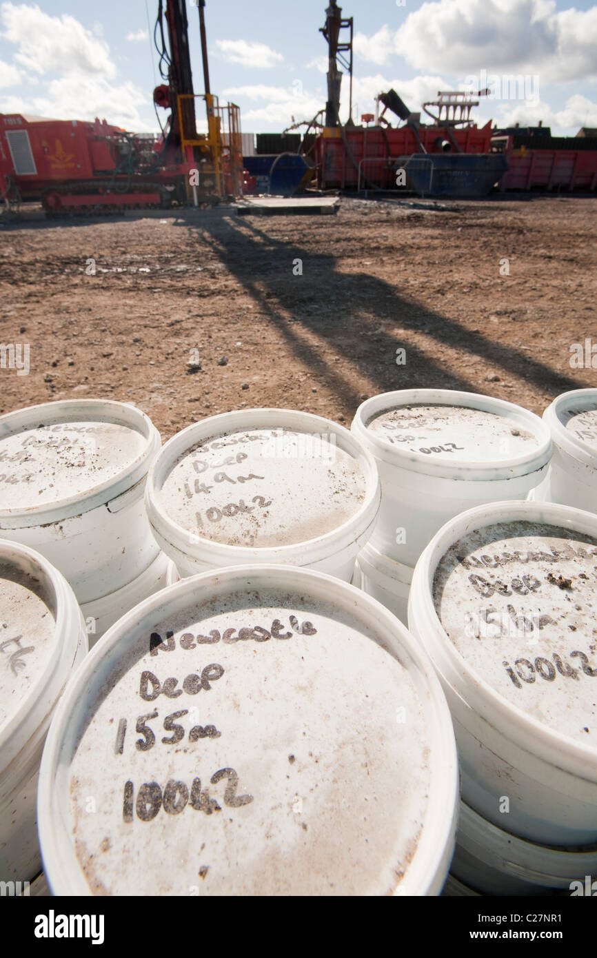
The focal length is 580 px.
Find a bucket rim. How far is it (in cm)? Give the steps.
Pixel: (269, 552)
Edge pixels: (147, 491), (380, 493)
Size in the image = √((380 - 147)² + (493 - 491)²) = 233 px
True size ≈ 20.0 cm
Distance from the camera = focal length · true size / size in the image = 580 · 20.0 / 233 = 49.8 cm
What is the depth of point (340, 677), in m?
0.435
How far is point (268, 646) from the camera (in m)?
0.447
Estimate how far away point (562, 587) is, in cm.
47.3
